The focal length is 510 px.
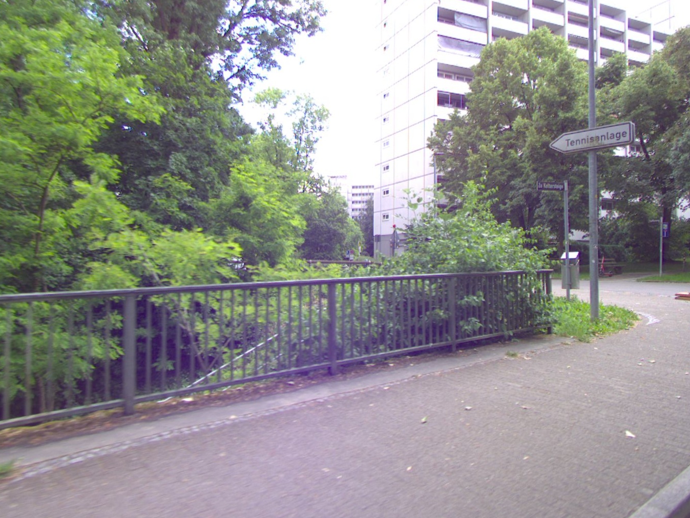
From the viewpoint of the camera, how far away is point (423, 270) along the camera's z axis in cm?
703

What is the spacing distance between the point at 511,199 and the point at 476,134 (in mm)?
8826

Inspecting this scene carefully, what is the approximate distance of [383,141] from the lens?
5677 cm

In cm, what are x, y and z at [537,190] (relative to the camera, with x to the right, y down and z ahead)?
(1136, -391, 3040)

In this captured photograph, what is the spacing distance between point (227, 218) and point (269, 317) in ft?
9.88

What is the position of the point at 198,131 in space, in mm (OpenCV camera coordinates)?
(-4628, -3878, 15737)

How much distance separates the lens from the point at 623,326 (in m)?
8.57

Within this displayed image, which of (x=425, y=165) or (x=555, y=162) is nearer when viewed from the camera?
(x=555, y=162)

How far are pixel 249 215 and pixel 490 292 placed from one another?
25.3 ft

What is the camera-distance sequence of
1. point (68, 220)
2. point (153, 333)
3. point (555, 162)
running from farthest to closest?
1. point (555, 162)
2. point (153, 333)
3. point (68, 220)

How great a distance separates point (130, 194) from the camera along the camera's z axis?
44.8ft

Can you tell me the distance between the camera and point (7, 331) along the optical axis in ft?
29.4

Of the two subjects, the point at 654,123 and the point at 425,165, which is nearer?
the point at 654,123

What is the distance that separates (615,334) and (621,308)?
2606 mm

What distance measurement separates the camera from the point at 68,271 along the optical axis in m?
11.6

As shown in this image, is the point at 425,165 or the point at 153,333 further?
the point at 425,165

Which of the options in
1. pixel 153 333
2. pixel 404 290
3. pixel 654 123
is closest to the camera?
pixel 404 290

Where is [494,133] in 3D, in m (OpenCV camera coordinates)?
(10.27, -8.35, 35.29)

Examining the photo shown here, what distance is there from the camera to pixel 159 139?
14.8 meters

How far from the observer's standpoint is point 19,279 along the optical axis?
10469 mm

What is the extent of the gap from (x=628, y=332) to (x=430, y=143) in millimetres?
34256

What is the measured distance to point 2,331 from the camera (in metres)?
8.93

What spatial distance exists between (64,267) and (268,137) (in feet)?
106
